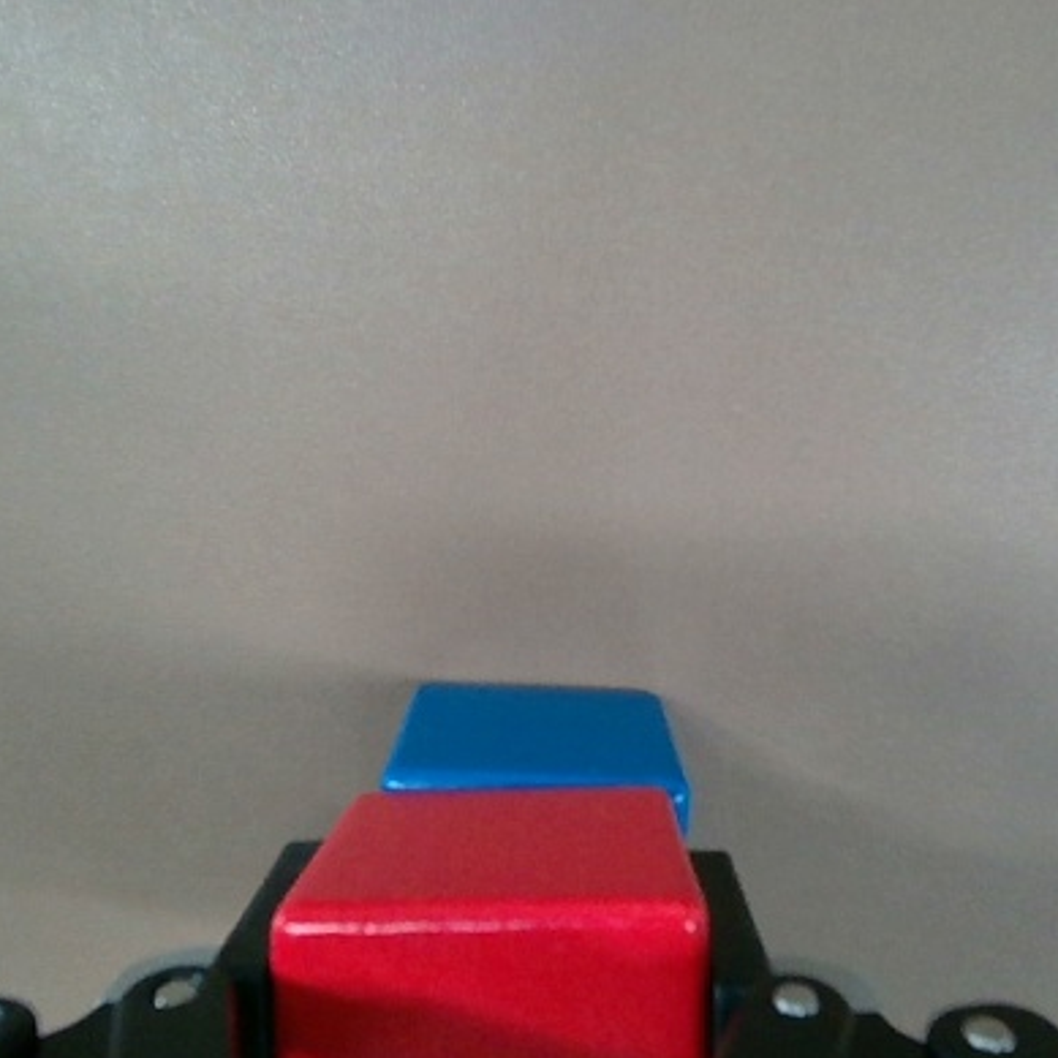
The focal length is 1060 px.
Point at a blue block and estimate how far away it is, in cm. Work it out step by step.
Pixel: (474, 735)
Edges: (403, 725), (678, 763)
Apparent span = √((678 − 403)² + (763 − 725)²) = 278 px
Physical span ≈ 4.9 cm
Distance = focal length × physical span ÷ apparent span = 1060 × 4.9 ÷ 278 = 18.7 cm
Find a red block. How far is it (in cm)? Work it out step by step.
Pixel: (490, 975)
Edges: (276, 980), (708, 980)
Apparent span = 708 − 276 = 432 px
Physical span ≈ 5.1 cm
Distance = focal length × physical span ÷ apparent span = 1060 × 5.1 ÷ 432 = 12.5 cm
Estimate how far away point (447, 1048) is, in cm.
12.4
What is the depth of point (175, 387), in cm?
19.8
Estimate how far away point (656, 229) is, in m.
0.20
